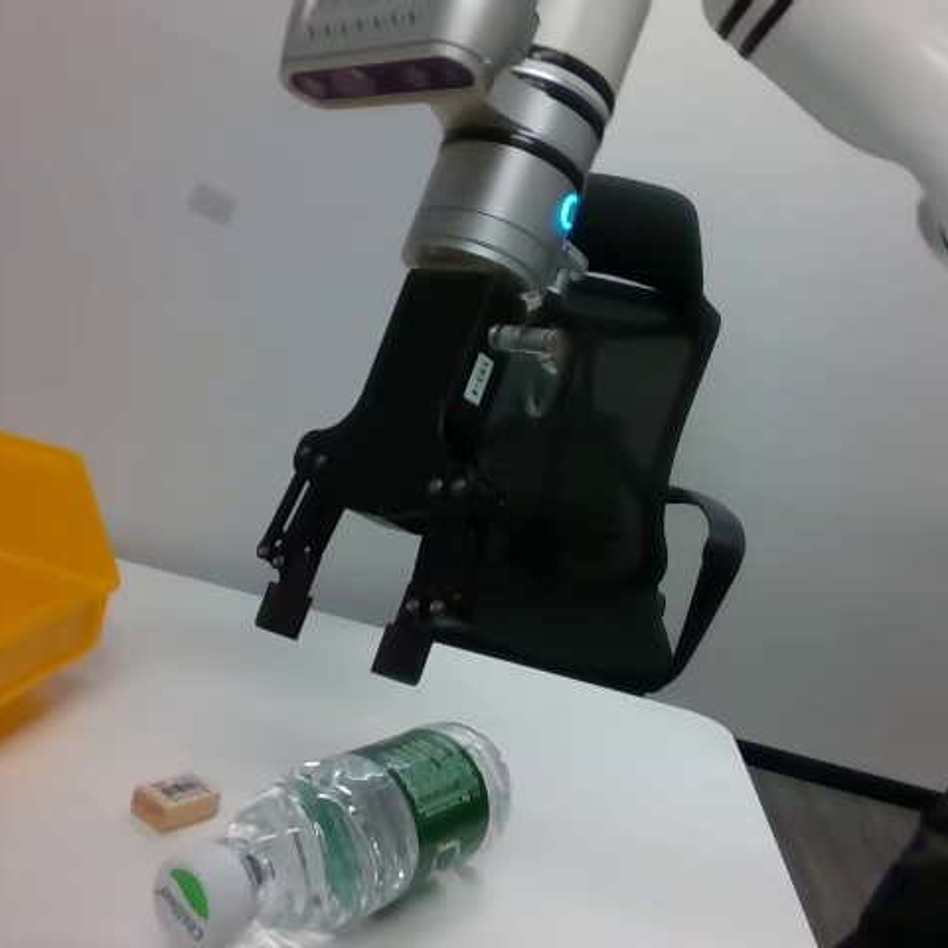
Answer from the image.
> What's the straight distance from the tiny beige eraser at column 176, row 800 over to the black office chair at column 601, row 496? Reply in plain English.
distance from the tiny beige eraser at column 176, row 800 to the black office chair at column 601, row 496 is roughly 179 centimetres
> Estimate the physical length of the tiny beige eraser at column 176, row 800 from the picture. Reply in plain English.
Lengthwise, the tiny beige eraser at column 176, row 800 comes in at around 4 centimetres.
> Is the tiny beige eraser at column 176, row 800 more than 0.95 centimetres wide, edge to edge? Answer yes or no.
Yes
